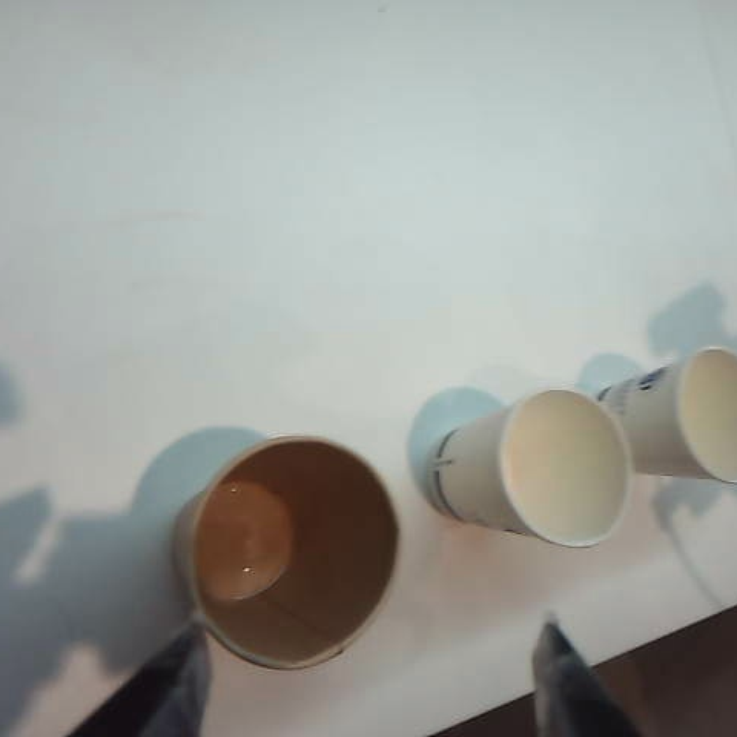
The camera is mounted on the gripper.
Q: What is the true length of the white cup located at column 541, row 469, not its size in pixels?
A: 93 mm.
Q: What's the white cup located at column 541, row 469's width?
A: 65 mm.
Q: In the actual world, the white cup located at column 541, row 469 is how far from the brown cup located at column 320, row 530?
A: 104 mm.
